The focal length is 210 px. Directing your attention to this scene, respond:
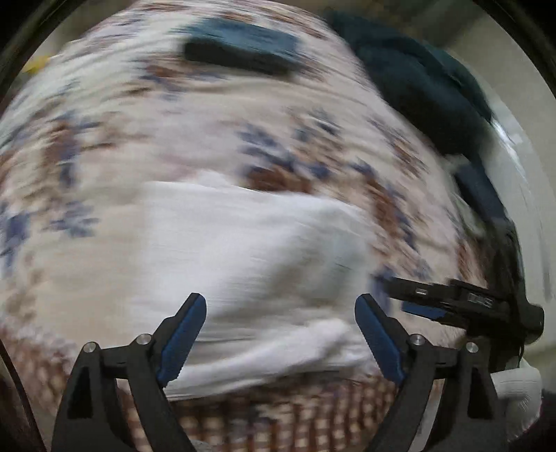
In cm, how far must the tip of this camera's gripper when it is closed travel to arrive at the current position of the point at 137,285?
16.1

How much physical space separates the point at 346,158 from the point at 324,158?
5.3 cm

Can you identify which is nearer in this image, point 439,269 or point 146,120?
point 146,120

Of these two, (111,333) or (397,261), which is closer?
(111,333)

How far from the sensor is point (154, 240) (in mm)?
206

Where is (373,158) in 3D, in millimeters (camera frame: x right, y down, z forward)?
(196, -160, 389)

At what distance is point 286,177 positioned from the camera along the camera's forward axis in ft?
0.967

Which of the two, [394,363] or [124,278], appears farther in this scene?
[124,278]

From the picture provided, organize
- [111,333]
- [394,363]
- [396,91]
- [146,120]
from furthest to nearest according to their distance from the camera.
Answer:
1. [396,91]
2. [146,120]
3. [111,333]
4. [394,363]

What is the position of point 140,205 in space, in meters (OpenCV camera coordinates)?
(-0.162, -0.035, 0.209)

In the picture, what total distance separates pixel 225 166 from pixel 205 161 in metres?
0.027

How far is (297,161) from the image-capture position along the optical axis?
1.026 feet

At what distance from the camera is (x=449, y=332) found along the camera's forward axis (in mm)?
345

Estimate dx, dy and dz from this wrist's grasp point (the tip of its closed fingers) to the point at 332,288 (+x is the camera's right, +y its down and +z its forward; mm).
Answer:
(58, 22, 89)

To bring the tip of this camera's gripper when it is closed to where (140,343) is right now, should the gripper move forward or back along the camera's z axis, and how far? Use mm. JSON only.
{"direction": "back", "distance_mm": 66}

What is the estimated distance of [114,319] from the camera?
16.3 cm

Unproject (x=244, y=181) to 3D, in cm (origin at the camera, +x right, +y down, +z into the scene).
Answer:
(-4.5, -7.0, 26.8)

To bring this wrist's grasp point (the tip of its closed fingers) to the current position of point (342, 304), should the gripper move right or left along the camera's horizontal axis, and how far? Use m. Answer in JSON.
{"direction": "right", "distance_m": 0.072}

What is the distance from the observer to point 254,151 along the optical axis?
0.289 m

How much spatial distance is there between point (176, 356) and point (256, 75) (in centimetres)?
46.8

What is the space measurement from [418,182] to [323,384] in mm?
488

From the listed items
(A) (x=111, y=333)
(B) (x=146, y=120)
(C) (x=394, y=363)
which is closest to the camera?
(C) (x=394, y=363)

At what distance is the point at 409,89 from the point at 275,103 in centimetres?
45.5

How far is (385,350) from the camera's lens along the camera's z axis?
0.074 meters

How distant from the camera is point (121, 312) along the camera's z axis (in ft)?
0.554

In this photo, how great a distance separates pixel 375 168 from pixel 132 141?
0.426 meters

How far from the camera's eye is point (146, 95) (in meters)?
0.246
